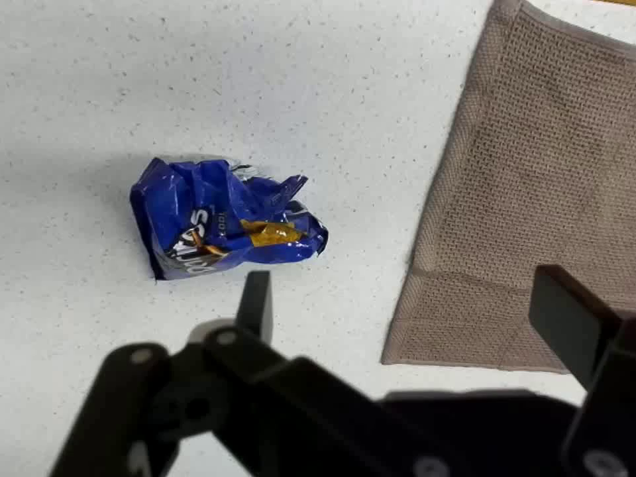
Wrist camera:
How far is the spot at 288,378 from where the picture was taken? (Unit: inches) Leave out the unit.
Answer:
3.6
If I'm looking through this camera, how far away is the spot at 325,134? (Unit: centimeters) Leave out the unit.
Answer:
36.5
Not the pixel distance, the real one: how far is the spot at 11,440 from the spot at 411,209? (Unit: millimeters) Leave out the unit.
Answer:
447
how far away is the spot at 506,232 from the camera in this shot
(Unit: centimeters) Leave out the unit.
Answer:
44.0
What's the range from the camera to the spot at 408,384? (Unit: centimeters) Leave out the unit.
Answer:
53.1
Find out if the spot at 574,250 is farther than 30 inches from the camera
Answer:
no
